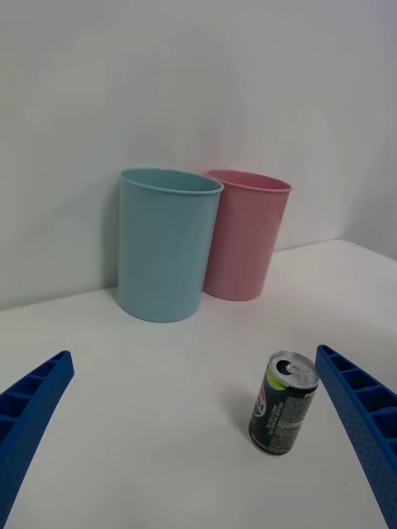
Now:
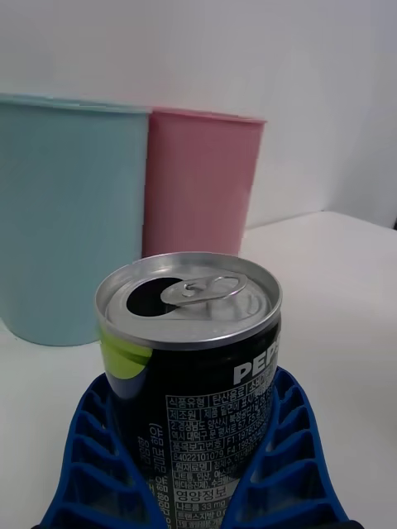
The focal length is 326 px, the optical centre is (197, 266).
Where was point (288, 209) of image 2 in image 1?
[306, 236]
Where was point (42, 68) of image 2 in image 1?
[155, 151]
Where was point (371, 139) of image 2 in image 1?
[380, 181]
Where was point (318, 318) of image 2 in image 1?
[320, 318]
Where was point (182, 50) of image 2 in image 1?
[237, 132]
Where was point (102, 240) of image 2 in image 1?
[191, 259]
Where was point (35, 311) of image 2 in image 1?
[147, 297]
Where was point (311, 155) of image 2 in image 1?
[327, 196]
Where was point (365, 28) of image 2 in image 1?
[374, 102]
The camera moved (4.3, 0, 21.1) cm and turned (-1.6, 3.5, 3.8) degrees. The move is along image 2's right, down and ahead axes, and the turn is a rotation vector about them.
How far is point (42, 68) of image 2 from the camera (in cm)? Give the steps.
In image 1: (155, 151)
Lens distortion: small
With the camera's turn undone = (155, 151) rotated by (1.6, -3.5, -3.8) degrees = (126, 143)
Disparity in x = 126 - 42 = 84 px
Pixels from centre = 126 - 197 = -71 px
Depth = (focal length * move right - pixels from centre * move ahead) / disparity = (326 * 4.3 - (-71) * 21.1) / 84 = (1401.8 - (-1498.1)) / 84 = 2899.9 / 84 = 34.5 cm
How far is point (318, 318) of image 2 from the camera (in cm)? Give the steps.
In image 1: (320, 318)
Lens distortion: small
With the camera's turn undone = (320, 318) rotated by (1.6, -3.5, -3.8) degrees = (300, 300)
Disparity in x = 300 - 318 = -18 px
Pixels from centre = 300 - 197 = 103 px
Depth = (focal length * move right - pixels from centre * move ahead) / disparity = (326 * 4.3 - 103 * 21.1) / (-18) = (1401.8 - 2173.3) / (-18) = -771.5 / (-18) = 42.9 cm
